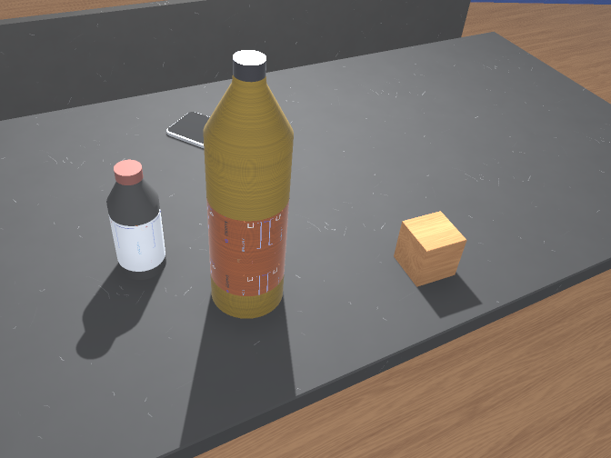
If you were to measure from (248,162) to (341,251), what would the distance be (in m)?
0.28

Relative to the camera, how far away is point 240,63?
0.52 m

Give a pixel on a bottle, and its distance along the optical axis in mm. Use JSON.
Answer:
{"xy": [135, 223], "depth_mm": 681}

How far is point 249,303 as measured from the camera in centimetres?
69.1

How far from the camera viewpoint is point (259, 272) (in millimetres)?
660

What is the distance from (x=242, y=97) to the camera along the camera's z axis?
54.0cm

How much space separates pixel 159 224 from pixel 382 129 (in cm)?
47.8

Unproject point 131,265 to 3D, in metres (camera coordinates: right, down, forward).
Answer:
(-0.210, 0.044, 0.726)

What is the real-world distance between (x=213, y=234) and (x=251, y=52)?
201 mm

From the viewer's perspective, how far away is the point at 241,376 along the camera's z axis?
65.0 cm

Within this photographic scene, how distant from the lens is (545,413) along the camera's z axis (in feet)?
4.91

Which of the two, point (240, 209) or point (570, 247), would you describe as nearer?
point (240, 209)

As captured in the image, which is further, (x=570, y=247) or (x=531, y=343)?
(x=531, y=343)

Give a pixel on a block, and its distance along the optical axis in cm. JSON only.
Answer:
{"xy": [429, 248], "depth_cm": 72.6}

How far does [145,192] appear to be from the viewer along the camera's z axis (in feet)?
2.22

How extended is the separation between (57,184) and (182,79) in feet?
1.41

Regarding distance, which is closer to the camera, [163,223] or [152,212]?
[152,212]

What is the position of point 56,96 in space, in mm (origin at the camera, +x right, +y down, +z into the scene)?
(-456, -242, 1106)

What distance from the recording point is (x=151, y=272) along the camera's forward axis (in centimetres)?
74.0
